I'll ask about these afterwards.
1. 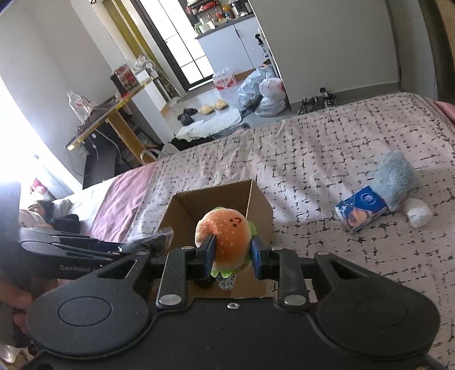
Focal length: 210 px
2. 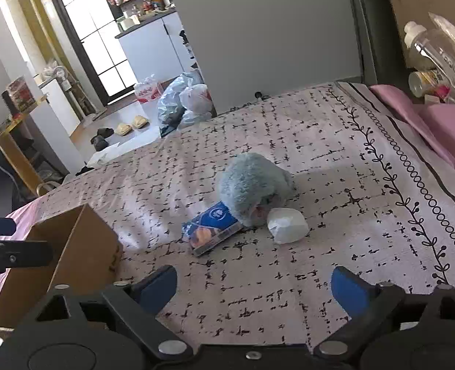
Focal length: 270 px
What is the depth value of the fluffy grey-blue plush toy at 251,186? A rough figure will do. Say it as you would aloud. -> twelve inches
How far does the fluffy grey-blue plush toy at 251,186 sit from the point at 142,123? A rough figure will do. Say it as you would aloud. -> seventy-nine inches
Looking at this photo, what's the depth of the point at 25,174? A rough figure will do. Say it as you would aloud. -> forty inches
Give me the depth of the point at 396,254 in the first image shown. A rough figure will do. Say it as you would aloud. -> nine inches
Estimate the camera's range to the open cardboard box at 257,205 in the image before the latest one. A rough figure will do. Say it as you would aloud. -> twelve inches
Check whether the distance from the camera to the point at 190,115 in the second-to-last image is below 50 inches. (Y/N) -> N
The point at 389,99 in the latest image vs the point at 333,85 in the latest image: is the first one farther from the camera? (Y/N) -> N
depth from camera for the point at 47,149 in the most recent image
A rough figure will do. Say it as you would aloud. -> sixty-three inches
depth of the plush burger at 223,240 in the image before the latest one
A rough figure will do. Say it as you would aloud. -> five inches
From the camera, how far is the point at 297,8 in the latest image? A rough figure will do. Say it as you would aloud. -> forty-nine inches
